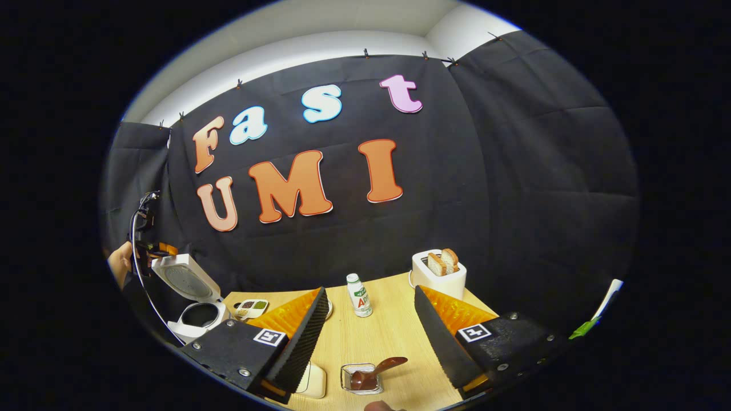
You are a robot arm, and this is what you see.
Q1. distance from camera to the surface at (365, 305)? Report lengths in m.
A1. about 0.516 metres

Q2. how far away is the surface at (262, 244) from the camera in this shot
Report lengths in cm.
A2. about 80.5 centimetres

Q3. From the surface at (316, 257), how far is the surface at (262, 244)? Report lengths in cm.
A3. about 29.4 centimetres

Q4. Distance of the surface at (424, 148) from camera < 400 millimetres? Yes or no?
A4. no

